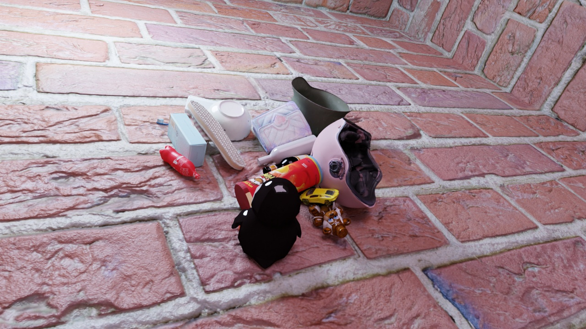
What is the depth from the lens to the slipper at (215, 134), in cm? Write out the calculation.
Edges: (189, 100), (243, 168)
True size parallel to the image plane: about 25.0 cm
Apparent size = sqrt((243 - 189)^2 + (168 - 100)^2) = 87 px
Focal length: about 420 px
Distance from the camera = focal length * true size / apparent size = 420 * 25.0 / 87 = 120.7 cm
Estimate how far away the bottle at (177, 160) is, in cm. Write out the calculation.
Edges: (161, 149), (199, 178)
True size parallel to the image plane: about 12.7 cm
Apparent size = sqrt((199 - 161)^2 + (178 - 149)^2) = 48 px
Distance from the camera = focal length * true size / apparent size = 420 * 12.7 / 48 = 111.1 cm
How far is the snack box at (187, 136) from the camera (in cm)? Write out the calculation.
Edges: (170, 115), (203, 162)
True size parallel to the image plane: about 16.2 cm
Apparent size = sqrt((203 - 170)^2 + (162 - 115)^2) = 57 px
Distance from the camera = focal length * true size / apparent size = 420 * 16.2 / 57 = 119.4 cm
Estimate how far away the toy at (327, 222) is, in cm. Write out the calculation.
Edges: (312, 220), (350, 220)
True size parallel to the image plane: about 9.6 cm
Apparent size = 350 - 312 = 38 px
Distance from the camera = focal length * true size / apparent size = 420 * 9.6 / 38 = 106.1 cm
